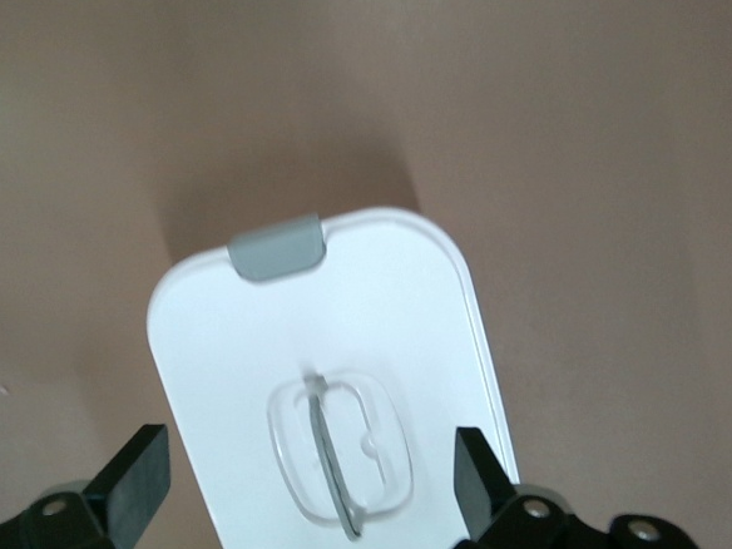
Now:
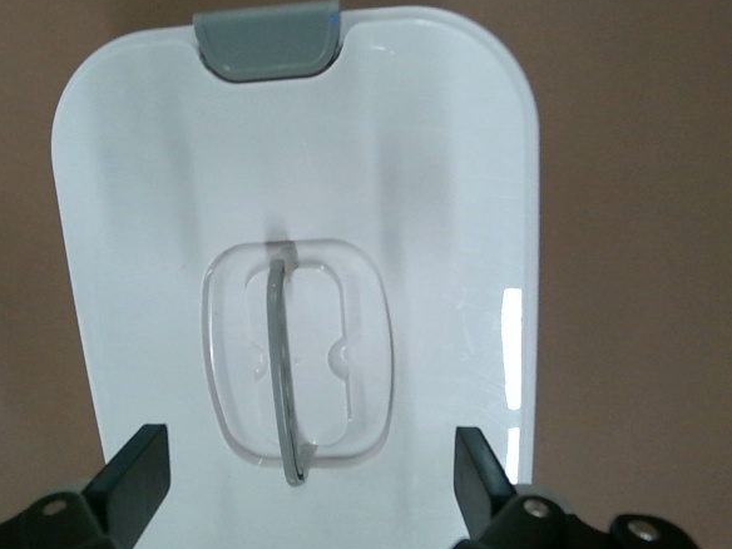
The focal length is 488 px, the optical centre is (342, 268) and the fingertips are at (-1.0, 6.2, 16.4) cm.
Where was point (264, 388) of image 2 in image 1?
[321, 472]
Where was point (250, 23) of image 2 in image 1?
[263, 246]
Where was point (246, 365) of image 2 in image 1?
[305, 459]
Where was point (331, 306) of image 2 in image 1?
[355, 411]
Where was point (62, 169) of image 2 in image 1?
[159, 354]
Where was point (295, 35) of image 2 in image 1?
[294, 248]
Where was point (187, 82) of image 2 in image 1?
[229, 286]
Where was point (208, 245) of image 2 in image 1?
[263, 385]
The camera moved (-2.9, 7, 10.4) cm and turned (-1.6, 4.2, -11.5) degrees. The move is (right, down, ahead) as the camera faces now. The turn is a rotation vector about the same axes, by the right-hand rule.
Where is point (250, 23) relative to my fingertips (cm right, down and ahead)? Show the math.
In image 1: (263, 246)
Lens distortion: small
Corrected for the turn = (263, 246) rotated by (1.6, -4.2, 11.5) degrees = (233, 213)
Parallax in y = 213 - 23 = 190 px
Pixels from centre = 213 - 268 = -55 px
Depth = (focal length * move down - pixels from centre * move ahead) / parallax = (488 * 7 - (-55) * 10.4) / 190 = (3416 - (-572)) / 190 = 3988 / 190 = 21.0 cm
Right of the camera: about -4.0 cm
Down from the camera: about -10.7 cm
From the fingertips = (right, down, depth) - fingertips = (-4.0, -10.7, 21.0) - (-1.0, 6.2, 16.4) = (-3.0, -16.9, 4.6) cm
Between the fingers? no
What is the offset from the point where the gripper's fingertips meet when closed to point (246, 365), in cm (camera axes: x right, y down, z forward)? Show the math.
In image 1: (305, 459)
Lens distortion: small
Corrected for the turn = (305, 459) rotated by (1.6, -4.2, 11.5) degrees = (233, 431)
Parallax in y = 431 - 365 = 66 px
Pixels from centre = 431 - 268 = 163 px
Depth = (focal length * move down - pixels from centre * move ahead) / parallax = (488 * 7 - 163 * 10.4) / 66 = (3416 - 1695.2) / 66 = 1720.8 / 66 = 26.1 cm
Right of the camera = (x - centre x) * depth / focal length = (246 - 342) * 26.1 / 488 = -5.1 cm
Down from the camera = (y - centre y) * depth / focal length = (365 - 268) * 26.1 / 488 = 5.2 cm
From the fingertips = (right, down, depth) - fingertips = (-5.1, 5.2, 26.1) - (-1.0, 6.2, 16.4) = (-4.1, -1.0, 9.7) cm
Between the fingers? no
